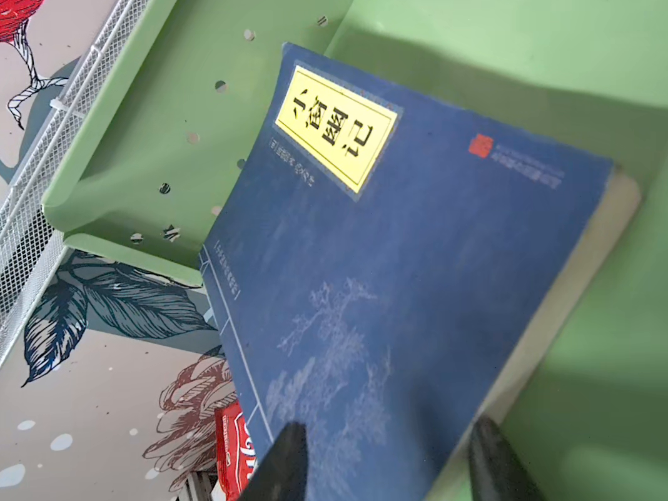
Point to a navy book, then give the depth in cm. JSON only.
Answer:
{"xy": [408, 253], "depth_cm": 12.2}

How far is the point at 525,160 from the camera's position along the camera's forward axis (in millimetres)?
97

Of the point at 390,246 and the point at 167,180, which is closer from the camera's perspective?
the point at 390,246

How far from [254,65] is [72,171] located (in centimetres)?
9.9

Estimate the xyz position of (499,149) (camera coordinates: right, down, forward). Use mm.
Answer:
(44, -25, 104)

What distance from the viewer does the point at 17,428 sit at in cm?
60.7

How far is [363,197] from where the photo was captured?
0.15 metres

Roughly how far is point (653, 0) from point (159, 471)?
81.1cm

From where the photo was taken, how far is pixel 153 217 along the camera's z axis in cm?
24.2

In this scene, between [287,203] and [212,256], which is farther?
[212,256]

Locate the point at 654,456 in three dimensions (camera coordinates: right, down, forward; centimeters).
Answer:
(5.9, 3.5, 7.5)

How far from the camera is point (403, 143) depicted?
13.6 centimetres

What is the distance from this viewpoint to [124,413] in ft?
2.18

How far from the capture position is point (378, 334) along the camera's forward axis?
0.12m

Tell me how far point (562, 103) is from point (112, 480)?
780 mm

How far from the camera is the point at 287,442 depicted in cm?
9.1

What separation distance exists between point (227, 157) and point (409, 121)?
13.7 centimetres

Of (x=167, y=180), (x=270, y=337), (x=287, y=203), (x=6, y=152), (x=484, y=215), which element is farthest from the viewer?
(x=6, y=152)
